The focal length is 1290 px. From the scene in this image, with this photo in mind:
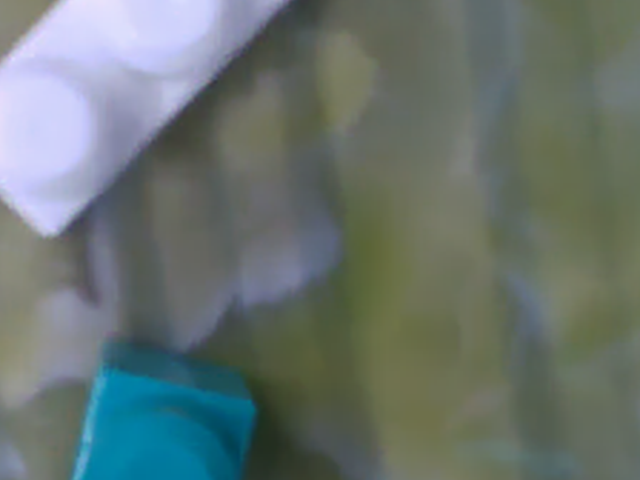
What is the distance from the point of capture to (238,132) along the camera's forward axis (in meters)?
0.277

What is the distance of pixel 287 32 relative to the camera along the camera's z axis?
0.277 meters

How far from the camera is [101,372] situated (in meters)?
0.250

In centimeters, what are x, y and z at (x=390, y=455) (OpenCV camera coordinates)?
(1.5, 4.8, 28.7)

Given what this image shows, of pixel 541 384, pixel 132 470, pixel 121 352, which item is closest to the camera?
pixel 132 470

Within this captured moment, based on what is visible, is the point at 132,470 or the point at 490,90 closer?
the point at 132,470

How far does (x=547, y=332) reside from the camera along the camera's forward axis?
0.290 m

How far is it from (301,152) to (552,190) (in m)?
0.054

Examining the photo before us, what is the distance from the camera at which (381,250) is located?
28.3 centimetres

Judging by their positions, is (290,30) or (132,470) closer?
(132,470)

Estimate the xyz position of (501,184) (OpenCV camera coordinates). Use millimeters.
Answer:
(38, -12, 285)

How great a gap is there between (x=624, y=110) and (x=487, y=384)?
0.065 meters

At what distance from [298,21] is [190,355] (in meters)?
0.074

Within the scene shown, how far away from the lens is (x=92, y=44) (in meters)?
0.240

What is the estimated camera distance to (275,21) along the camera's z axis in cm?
27.6

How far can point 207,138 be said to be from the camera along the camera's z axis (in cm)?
27.6

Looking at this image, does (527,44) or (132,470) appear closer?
(132,470)

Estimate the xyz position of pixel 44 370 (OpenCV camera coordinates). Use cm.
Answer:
(-6.0, 2.8, 27.5)

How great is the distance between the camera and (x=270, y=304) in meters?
0.281

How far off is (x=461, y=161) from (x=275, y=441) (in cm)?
7.2

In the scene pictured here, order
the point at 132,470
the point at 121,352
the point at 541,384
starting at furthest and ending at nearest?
the point at 541,384 > the point at 121,352 > the point at 132,470

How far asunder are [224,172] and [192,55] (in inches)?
1.67

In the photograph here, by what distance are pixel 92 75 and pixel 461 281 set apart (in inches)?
3.72
